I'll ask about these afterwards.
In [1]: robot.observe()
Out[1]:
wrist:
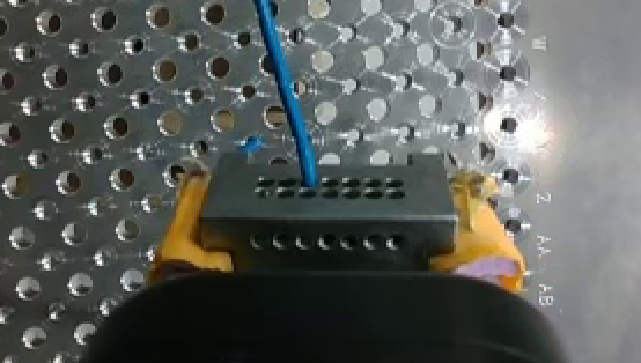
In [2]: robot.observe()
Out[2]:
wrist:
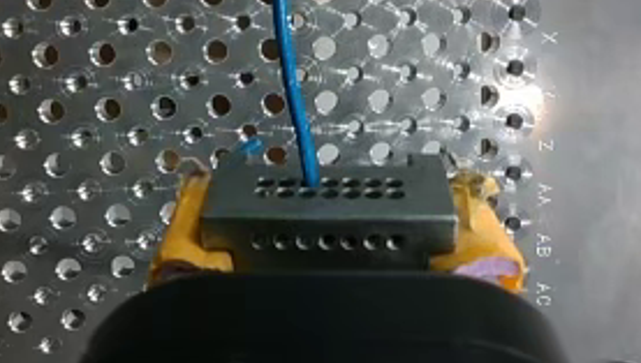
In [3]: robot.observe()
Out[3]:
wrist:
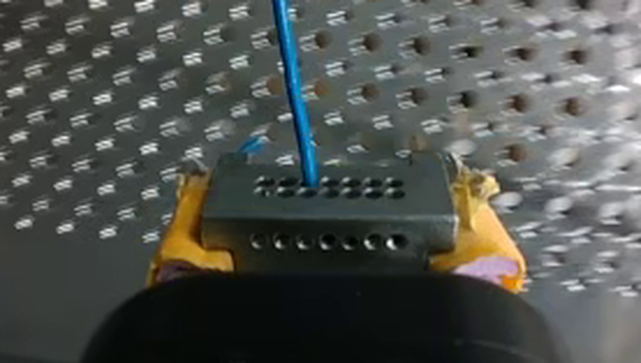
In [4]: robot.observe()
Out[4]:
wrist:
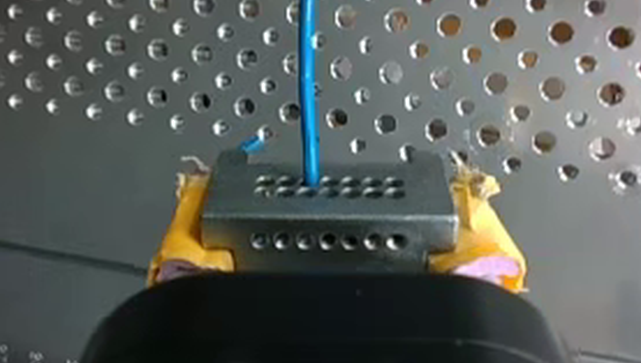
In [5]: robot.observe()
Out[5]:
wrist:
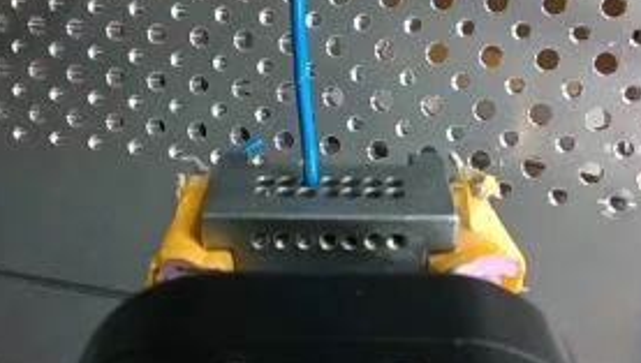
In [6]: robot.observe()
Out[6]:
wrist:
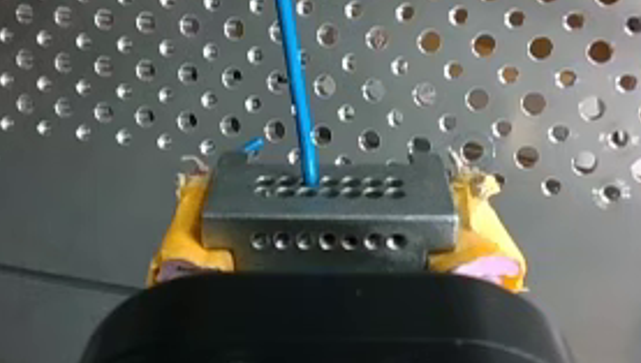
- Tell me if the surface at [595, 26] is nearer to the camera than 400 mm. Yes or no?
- Yes.
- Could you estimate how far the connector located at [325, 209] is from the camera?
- It's 118 mm away.
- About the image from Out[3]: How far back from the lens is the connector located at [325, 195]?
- About 124 mm from the camera.
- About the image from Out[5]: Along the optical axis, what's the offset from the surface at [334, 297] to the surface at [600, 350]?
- The surface at [600, 350] is farther by 193 mm.
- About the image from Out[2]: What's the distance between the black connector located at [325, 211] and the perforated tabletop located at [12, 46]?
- Roughly 187 mm.
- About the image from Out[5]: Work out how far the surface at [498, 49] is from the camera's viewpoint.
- Estimated at 272 mm.
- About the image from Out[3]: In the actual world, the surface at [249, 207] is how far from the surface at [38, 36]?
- Just about 225 mm.
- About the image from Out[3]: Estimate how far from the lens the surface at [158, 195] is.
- Estimated at 318 mm.
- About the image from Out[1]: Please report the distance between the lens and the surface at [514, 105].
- About 279 mm from the camera.
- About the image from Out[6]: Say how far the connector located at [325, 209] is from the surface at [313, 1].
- 181 mm
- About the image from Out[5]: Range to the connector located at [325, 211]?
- Depth: 119 mm.
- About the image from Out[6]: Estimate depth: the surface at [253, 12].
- It's 285 mm away.
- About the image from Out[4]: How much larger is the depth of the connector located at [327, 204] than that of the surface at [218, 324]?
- Around 37 mm, I think.
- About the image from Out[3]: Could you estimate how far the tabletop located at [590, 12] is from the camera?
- Roughly 270 mm.
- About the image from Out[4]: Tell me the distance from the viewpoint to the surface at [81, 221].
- It's 323 mm away.
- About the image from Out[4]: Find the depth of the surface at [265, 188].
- That's 126 mm.
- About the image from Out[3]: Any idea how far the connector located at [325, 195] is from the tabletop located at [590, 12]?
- Around 192 mm.
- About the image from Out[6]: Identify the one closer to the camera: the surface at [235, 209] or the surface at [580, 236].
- The surface at [235, 209], by the look of it.
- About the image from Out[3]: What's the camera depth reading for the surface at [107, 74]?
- 308 mm.
